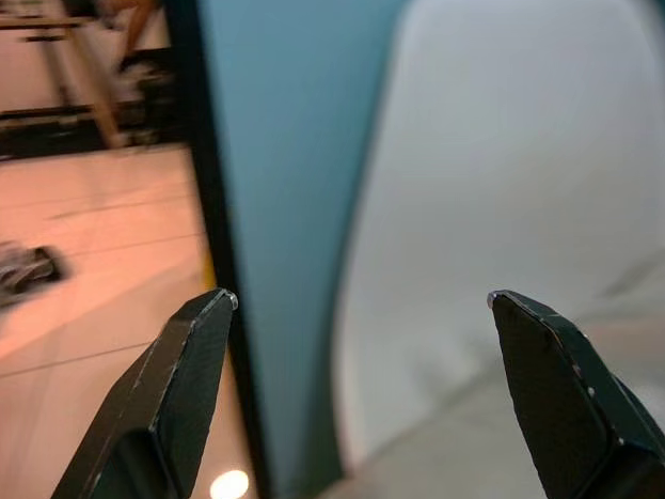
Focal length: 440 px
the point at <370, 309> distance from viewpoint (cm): 40.2
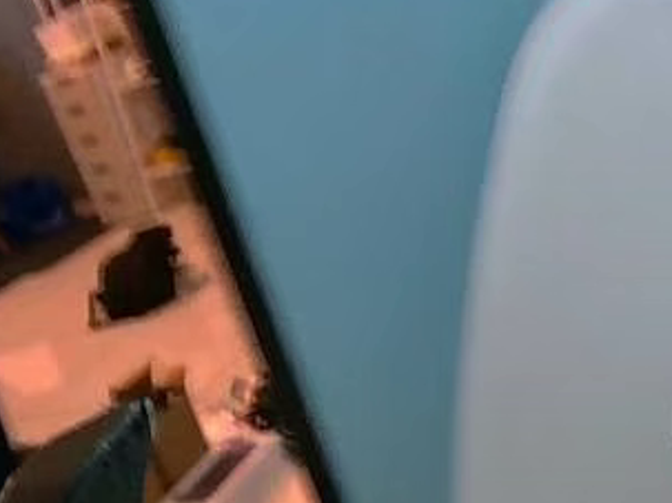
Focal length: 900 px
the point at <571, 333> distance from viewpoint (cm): 34.3
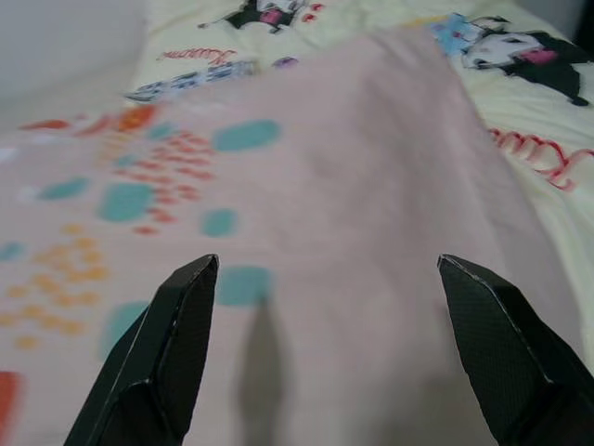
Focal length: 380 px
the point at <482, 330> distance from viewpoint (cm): 8.8
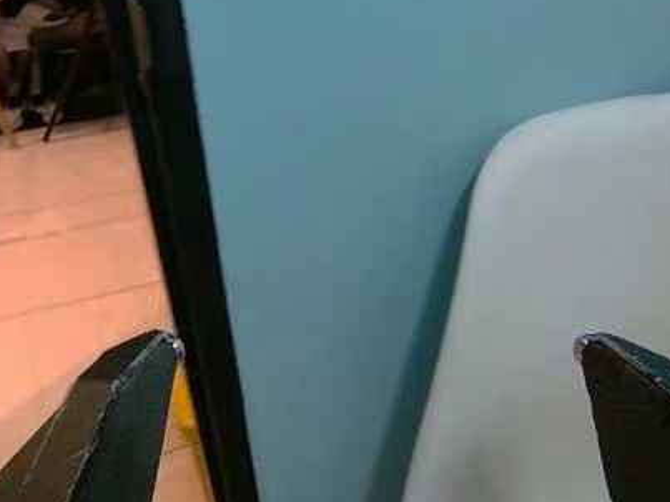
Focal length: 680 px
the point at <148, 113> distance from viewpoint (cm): 36.6
